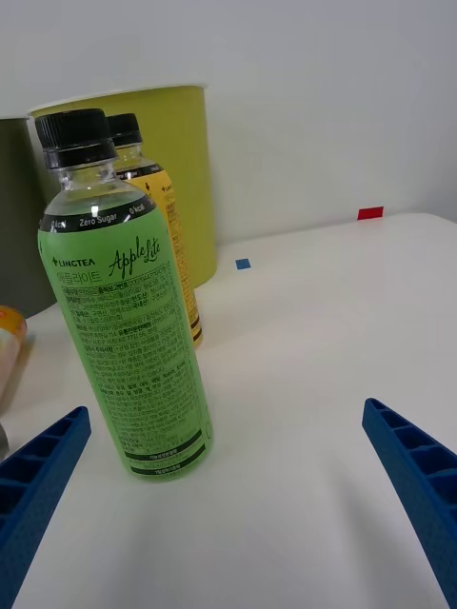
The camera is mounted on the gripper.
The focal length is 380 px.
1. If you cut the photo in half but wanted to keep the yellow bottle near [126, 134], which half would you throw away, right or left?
right
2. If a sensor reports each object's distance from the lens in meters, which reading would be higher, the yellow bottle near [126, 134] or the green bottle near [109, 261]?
the yellow bottle
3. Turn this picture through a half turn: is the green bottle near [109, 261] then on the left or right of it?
right
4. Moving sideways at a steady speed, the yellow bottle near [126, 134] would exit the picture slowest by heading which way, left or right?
right
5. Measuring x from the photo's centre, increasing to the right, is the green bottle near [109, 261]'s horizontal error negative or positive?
negative
